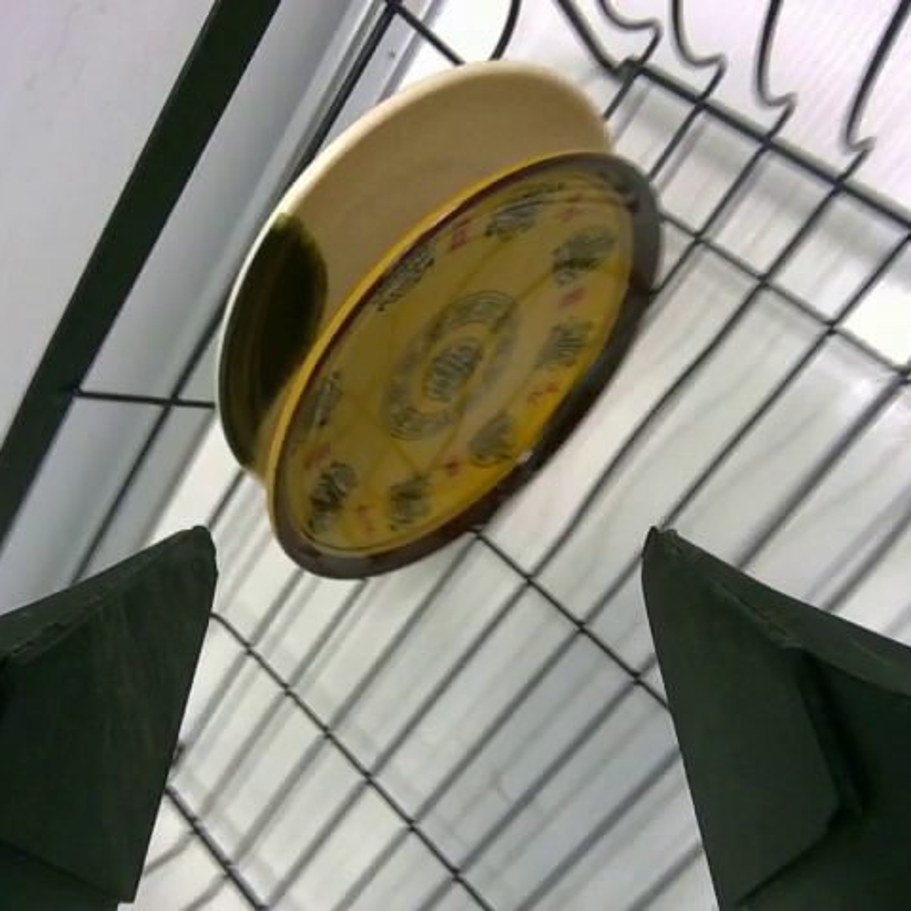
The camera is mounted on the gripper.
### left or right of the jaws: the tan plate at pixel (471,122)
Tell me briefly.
The tan plate at pixel (471,122)? right.

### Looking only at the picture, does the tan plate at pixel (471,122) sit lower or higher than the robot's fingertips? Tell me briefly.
In the picture, the tan plate at pixel (471,122) appears higher than the robot's fingertips.

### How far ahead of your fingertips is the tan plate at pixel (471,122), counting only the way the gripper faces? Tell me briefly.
Roughly 94 millimeters ahead of the tips.

